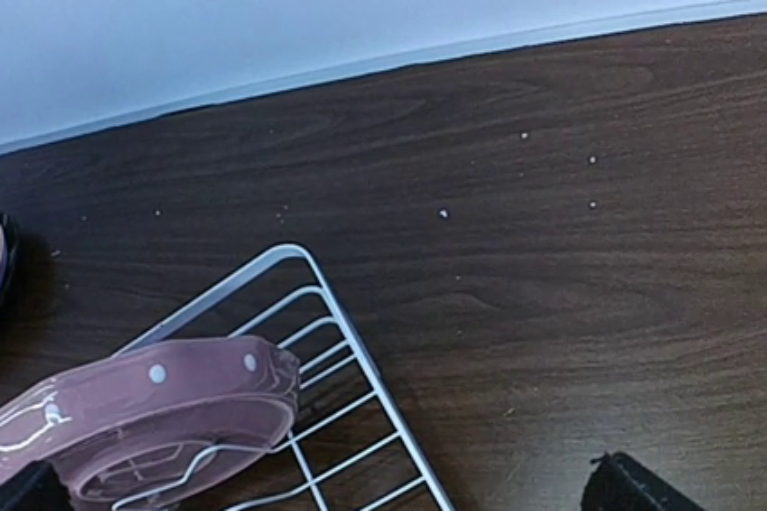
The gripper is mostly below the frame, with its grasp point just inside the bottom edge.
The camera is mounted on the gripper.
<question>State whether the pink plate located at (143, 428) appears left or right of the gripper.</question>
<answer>left</answer>
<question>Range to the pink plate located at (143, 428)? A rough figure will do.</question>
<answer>237 mm</answer>
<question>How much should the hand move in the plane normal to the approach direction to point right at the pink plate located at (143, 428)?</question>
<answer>76 mm left, 105 mm down</answer>
